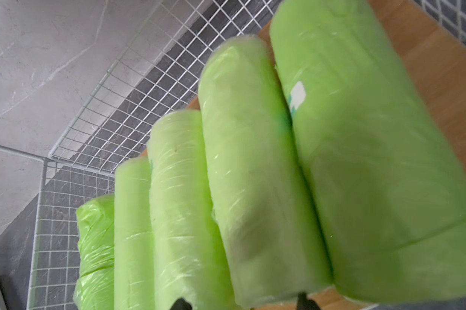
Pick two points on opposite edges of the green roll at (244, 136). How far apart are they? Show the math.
True span ≈ 12.7 cm
Edges: (221, 45), (287, 300)
Span in pixels = √((287 − 221)² + (300 − 45)²) = 263 px
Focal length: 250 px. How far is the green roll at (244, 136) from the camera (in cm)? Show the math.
Depth = focal length × true span / span in pixels = 250 × 12.7 / 263 = 12.1 cm
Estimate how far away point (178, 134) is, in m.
0.162
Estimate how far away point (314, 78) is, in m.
0.102
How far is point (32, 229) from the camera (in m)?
0.452
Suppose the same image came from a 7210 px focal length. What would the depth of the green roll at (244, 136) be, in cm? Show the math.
Depth = focal length × true span / span in pixels = 7210 × 12.7 / 263 = 348.2 cm
